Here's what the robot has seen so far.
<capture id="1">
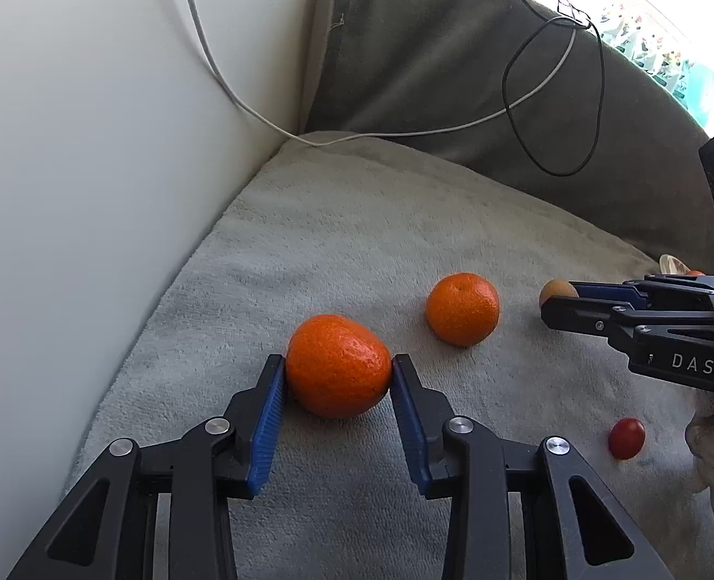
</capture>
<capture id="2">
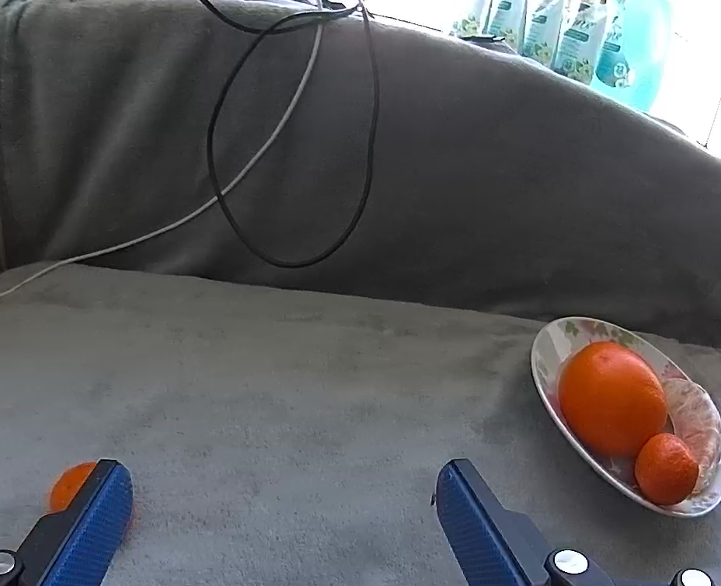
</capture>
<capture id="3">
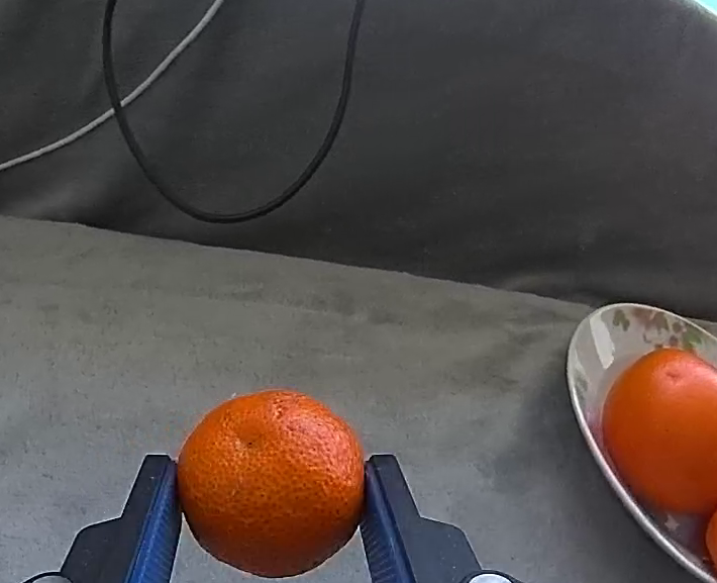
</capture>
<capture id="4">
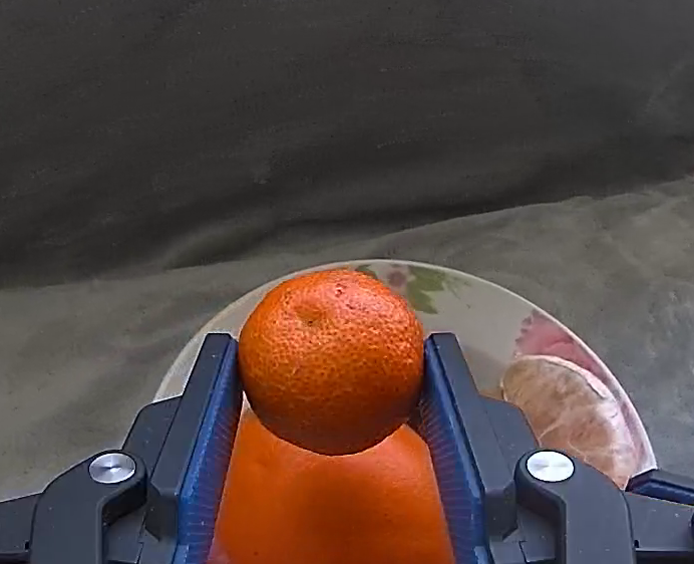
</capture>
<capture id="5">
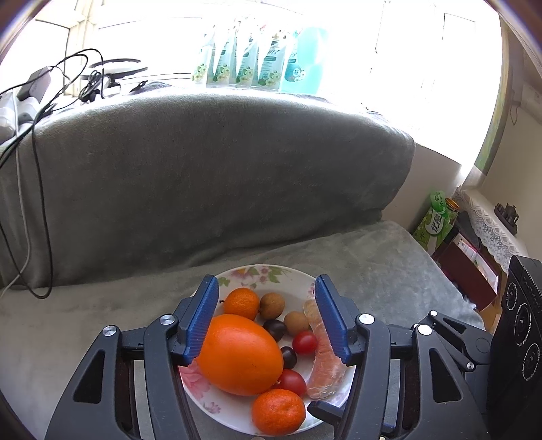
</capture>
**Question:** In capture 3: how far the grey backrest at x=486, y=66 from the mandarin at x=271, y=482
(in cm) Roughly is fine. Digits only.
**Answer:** 24

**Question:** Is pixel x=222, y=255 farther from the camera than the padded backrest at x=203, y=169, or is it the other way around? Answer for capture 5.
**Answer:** pixel x=222, y=255

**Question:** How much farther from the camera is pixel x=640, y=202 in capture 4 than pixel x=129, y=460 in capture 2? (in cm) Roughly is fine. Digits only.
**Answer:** 17

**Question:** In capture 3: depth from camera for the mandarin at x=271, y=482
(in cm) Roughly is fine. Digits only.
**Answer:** 10

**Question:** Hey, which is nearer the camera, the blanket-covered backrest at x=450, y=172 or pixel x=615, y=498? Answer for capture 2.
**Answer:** pixel x=615, y=498

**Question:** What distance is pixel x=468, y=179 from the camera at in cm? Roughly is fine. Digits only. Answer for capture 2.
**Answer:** 34

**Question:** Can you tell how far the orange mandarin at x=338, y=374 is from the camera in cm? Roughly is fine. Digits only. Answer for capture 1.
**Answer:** 10

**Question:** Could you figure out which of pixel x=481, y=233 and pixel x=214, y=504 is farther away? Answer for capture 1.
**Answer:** pixel x=481, y=233

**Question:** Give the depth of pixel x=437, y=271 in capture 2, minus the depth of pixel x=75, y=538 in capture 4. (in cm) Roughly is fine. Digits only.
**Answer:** 32

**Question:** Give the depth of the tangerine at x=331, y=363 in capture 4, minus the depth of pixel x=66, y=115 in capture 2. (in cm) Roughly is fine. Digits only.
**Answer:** -15

